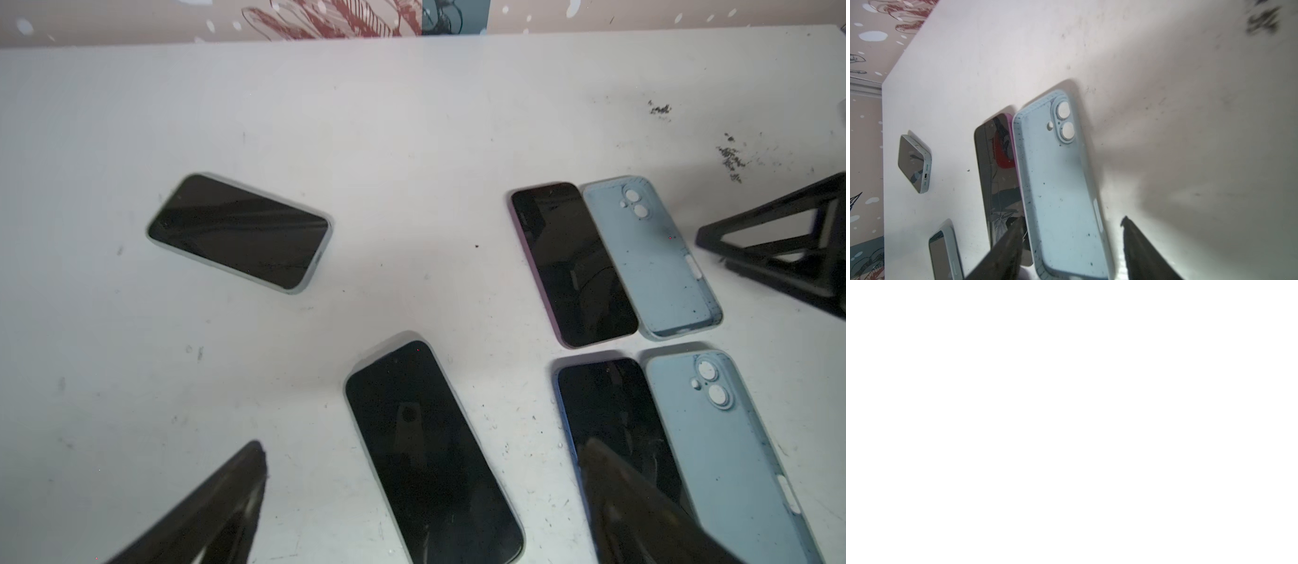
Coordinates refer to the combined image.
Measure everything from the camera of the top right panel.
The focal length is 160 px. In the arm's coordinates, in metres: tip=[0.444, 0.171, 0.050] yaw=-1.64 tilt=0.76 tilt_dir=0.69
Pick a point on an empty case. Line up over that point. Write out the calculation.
Empty case: at (1058, 179)
Spot straight below the gripper: (1096, 211)
Gap right in the image ≈ -0.035 m
Gap up in the image ≈ 0.019 m
Image right, in the arm's axes = (cos(yaw), sin(yaw)) = (cos(-1.64), sin(-1.64)) = (-0.069, -0.998)
Image up, in the arm's axes = (-sin(yaw), cos(yaw)) = (0.998, -0.069)
Move = gap right × image right + gap up × image up = -0.035 × (-0.069, -0.998) + 0.019 × (0.998, -0.069) = (0.021, 0.034) m
Target = tip + move = (0.444, 0.171) + (0.021, 0.034) = (0.465, 0.205) m
Length of the move = √(0.021² + 0.034²) = 0.040 m
Lined up already (within 0.02 m)? 0.040 ≥ 0.02, so no
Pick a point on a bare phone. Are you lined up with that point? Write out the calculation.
Bare phone: at (997, 169)
Spot straight below the gripper: (1096, 211)
Gap right in the image ≈ -0.115 m
Gap up in the image ≈ 0.021 m
Image right, in the arm's axes = (cos(yaw), sin(yaw)) = (cos(-1.64), sin(-1.64)) = (-0.069, -0.998)
Image up, in the arm's axes = (-sin(yaw), cos(yaw)) = (0.998, -0.069)
Move = gap right × image right + gap up × image up = -0.115 × (-0.069, -0.998) + 0.021 × (0.998, -0.069) = (0.029, 0.113) m
Target = tip + move = (0.444, 0.171) + (0.029, 0.113) = (0.473, 0.284) m
Length of the move = √(0.029² + 0.113²) = 0.117 m
Lined up (within 0.02 m)? 0.117 ≥ 0.02, so no
